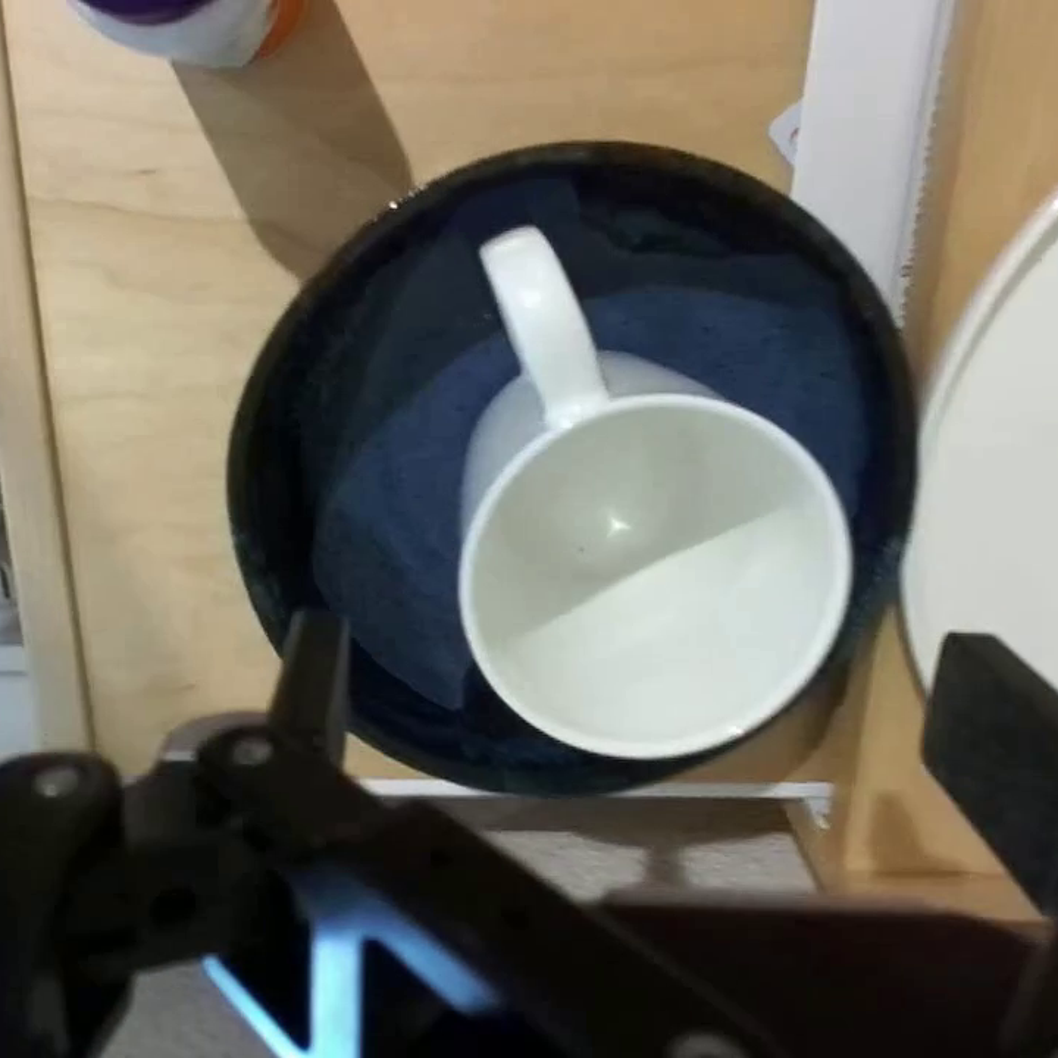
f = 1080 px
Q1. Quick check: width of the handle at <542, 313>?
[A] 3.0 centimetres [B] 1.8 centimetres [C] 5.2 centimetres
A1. B

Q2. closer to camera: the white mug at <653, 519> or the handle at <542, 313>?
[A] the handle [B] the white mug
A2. A

